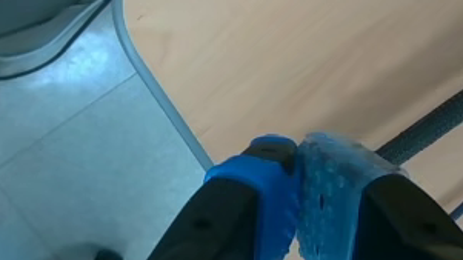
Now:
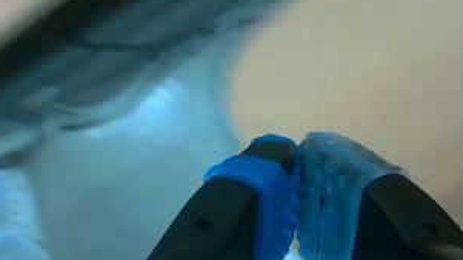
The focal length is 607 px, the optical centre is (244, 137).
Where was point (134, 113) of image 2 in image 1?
[64, 59]
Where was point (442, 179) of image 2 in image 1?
[348, 85]
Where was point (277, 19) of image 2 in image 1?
out of view
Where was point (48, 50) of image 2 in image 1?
out of view
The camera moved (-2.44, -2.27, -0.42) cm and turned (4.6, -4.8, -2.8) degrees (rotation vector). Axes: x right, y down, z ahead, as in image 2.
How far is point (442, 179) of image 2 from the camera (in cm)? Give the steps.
Same point in image 1: (348, 85)
Lens distortion: small
Without the rotation = (348, 85) rotated by (-4.6, 4.8, 2.8) degrees = (402, 140)
Disparity in x = 402 − 442 = -40 px
Pixels from centre = 402 − 244 = 158 px
Depth = (focal length × move right − pixels from centre × move ahead) ÷ disparity = (607 × (-2.44) − 158 × (-0.42)) ÷ (-40) = (-1481.08 − (-66.36)) ÷ (-40) = -1414.72 ÷ (-40) = 35.4 cm
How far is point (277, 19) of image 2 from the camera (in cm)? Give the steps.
Same point in image 1: out of view, so can't triangulate
Estimated depth ≈ 35.3 cm
